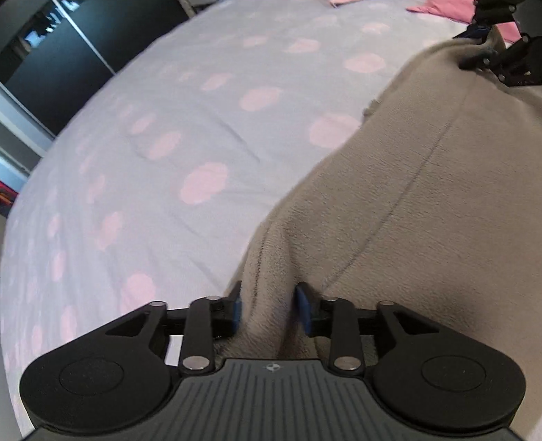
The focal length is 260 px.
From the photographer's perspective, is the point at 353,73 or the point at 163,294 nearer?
the point at 163,294

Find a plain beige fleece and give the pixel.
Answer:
[427, 210]

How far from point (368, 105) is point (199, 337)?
34.7 cm

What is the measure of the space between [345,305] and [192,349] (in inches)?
2.40

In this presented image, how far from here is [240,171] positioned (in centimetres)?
32.4

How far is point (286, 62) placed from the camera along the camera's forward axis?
1.401 feet

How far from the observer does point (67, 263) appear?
1.235 feet

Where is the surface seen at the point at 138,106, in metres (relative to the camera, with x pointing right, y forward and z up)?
(-0.353, 0.566, 0.303)

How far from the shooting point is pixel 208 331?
7.6 centimetres

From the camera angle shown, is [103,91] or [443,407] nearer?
[443,407]

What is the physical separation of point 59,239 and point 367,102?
0.649 m

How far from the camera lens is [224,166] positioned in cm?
33.8

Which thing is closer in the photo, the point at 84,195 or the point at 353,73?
the point at 353,73

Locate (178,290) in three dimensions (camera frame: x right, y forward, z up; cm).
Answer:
(-10.6, 27.2, -7.9)

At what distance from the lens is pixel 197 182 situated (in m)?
0.341

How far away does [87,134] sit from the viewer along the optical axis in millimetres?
639

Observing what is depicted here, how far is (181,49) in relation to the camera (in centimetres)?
69.1

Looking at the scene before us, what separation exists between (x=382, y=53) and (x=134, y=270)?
0.542 metres
